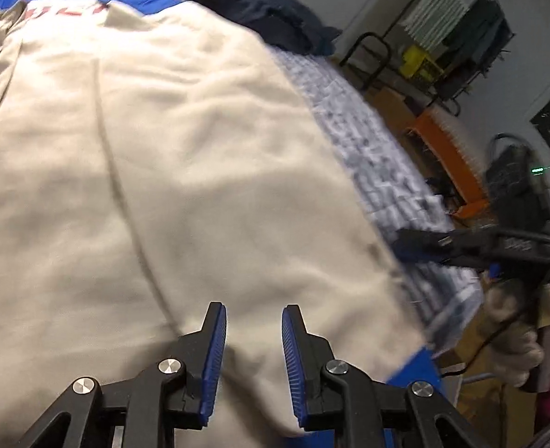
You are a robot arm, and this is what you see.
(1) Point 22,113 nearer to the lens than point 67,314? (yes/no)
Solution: no
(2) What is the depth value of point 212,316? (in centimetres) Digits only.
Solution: 10.9
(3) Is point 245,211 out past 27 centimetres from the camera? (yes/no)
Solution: no
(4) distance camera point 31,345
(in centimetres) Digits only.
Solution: 8.6
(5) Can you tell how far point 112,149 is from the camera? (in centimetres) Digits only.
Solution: 15.8
